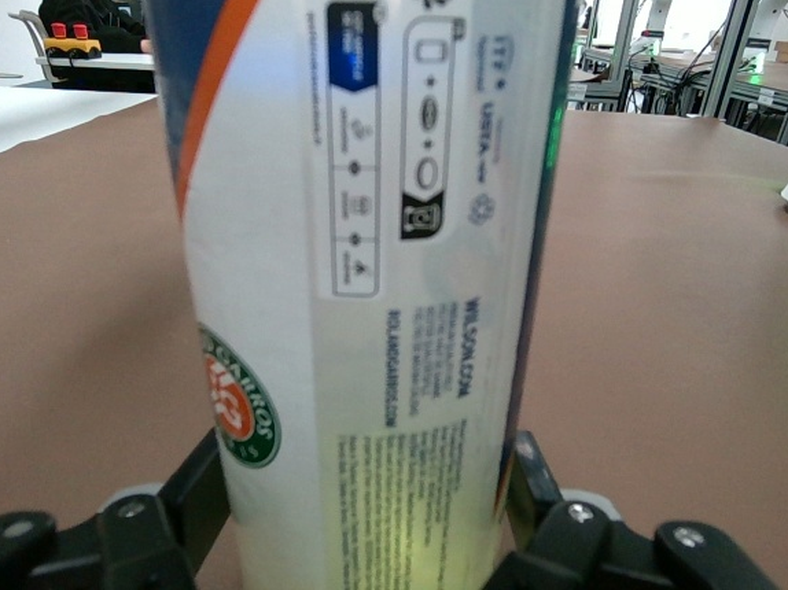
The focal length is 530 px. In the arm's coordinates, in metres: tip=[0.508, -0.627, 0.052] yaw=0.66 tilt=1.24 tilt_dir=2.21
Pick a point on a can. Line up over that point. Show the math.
Can: at (363, 83)
Spot straight below the gripper: (370, 585)
Offset right in the image ~ 0.001 m
Offset up in the image ~ -0.055 m (measured parallel to the ground, though from here the point appears above the landing spot)
Image right, in the arm's axes = (cos(yaw), sin(yaw)) = (cos(0.66), sin(0.66)) = (0.790, 0.613)
Image up, in the arm's axes = (-sin(yaw), cos(yaw)) = (-0.613, 0.790)
Move = offset right * image right + offset up * image up = 0.001 * (0.790, 0.613) + (-0.055) * (-0.613, 0.790) = (0.035, -0.043) m
New position = tip + move = (0.508, -0.627) + (0.035, -0.043) = (0.543, -0.670) m
Length of the move = sqrt(0.035**2 + (-0.043)**2) = 0.055 m
Lined up before the move (within 0.02 m)? 0.055 >= 0.02, so no
